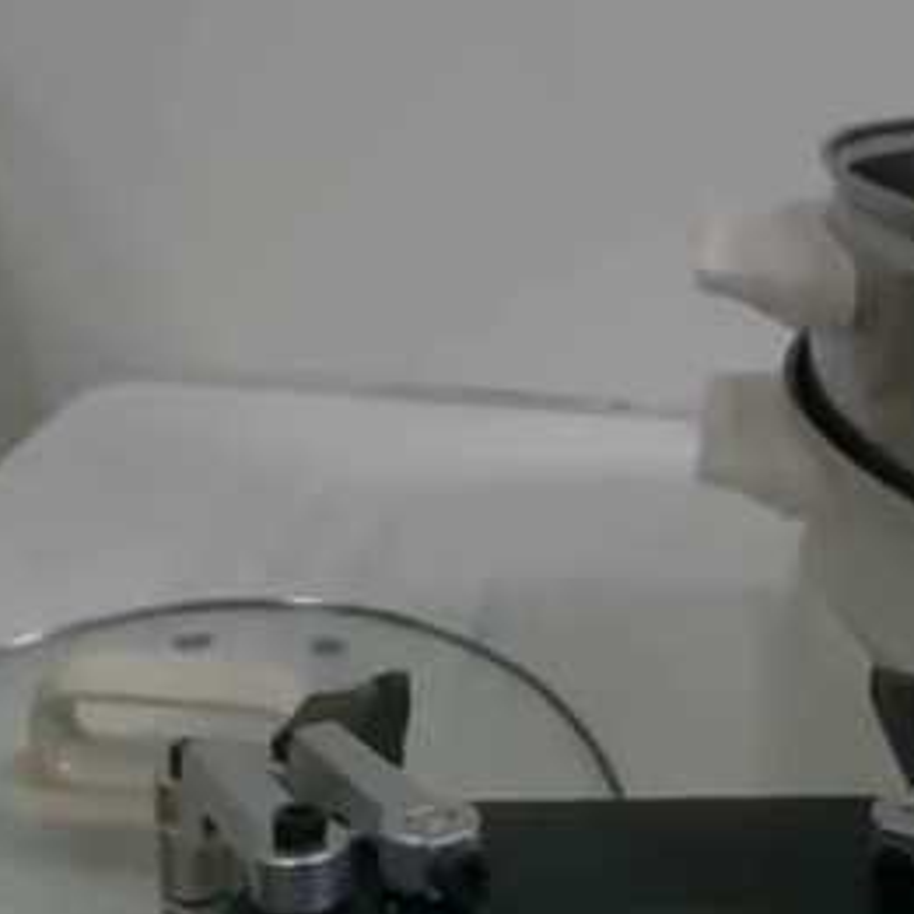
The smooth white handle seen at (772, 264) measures 4.4 cm across.
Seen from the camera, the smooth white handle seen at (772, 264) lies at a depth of 32.5 cm.
